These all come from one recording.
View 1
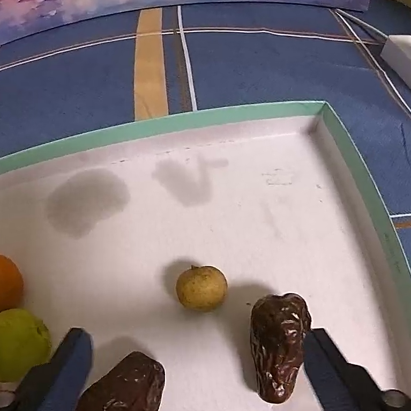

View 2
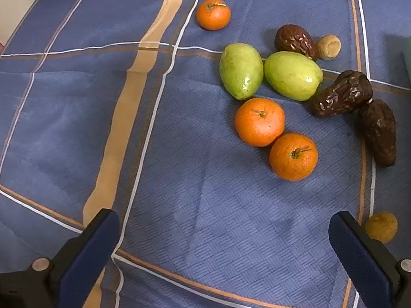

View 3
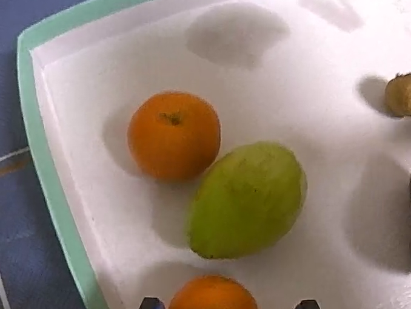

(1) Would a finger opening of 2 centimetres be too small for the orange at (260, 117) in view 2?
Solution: yes
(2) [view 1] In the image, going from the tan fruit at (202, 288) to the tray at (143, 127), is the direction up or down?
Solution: up
